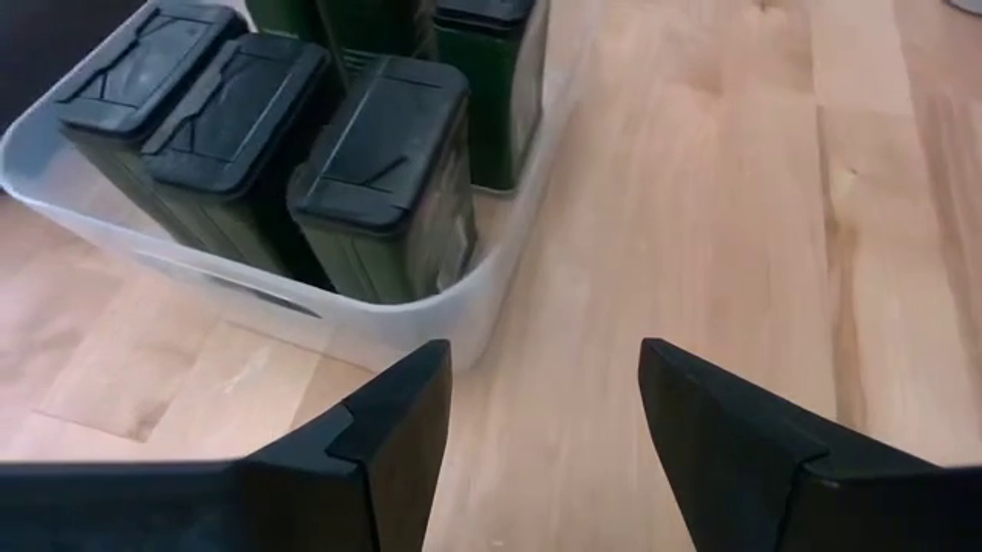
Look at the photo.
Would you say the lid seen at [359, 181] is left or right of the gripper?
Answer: Left, as far as I can tell.
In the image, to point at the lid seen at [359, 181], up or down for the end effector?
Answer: The gripper should go up.
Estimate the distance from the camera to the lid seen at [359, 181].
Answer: It's about 4.6 in away.
